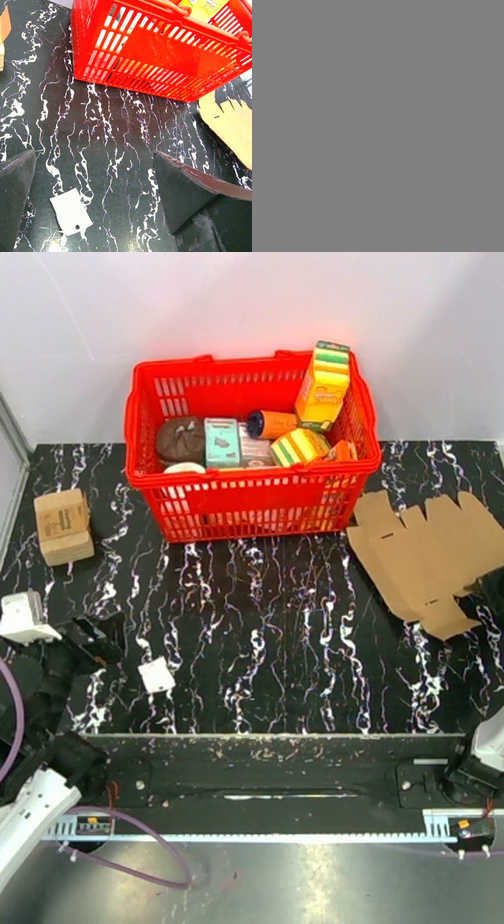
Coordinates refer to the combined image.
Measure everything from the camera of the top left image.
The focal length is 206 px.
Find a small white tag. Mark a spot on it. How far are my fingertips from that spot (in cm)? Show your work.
Where the fingertips would meet: pixel (93, 154), depth ≈ 14.9 cm
Small white tag: pixel (71, 212), depth ≈ 34.1 cm
Ahead = object depth - fingertip depth = 34.1 - 14.9 = 19.2 cm
Right of the fingertips ≈ -3.8 cm
Down from the fingertips ≈ 12.3 cm
Straight-line distance = sqrt(ahead^2 + right^2 + down^2) = sqrt(19.2^2 + (-3.8)^2 + 12.3^2) = 23.1 cm
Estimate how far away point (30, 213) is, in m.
0.321
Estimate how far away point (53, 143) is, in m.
0.395
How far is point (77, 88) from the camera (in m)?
0.486
